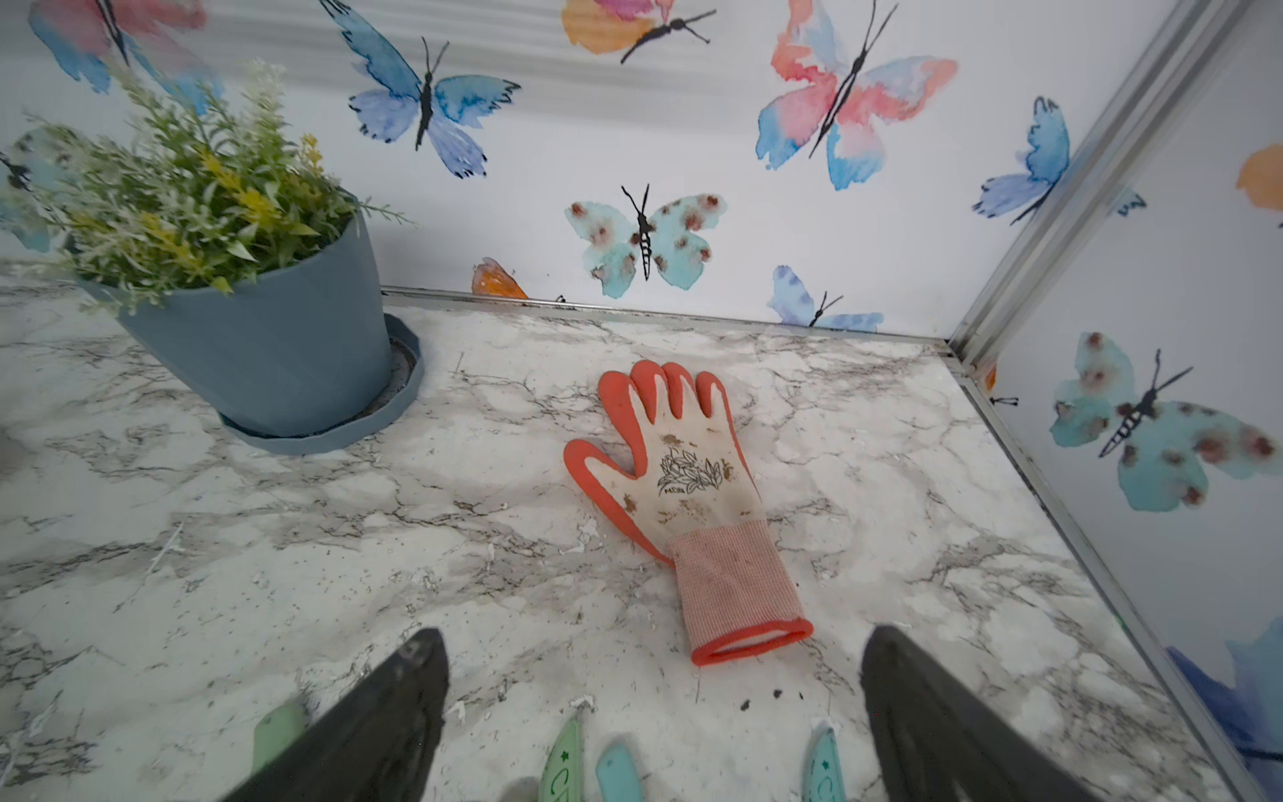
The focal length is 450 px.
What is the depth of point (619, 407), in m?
0.34
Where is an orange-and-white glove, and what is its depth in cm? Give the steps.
Position in the image: (688, 508)
Opposite edges: (626, 374), (732, 659)
Size in the image = √((732 − 626)² + (659 − 374)²) = 304 px
Actual size ≈ 19.6 cm
Distance from the camera = focal length × actual size / size in the image = 450 × 19.6 / 304 = 29.0 cm
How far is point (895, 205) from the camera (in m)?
0.41
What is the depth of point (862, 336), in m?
0.47
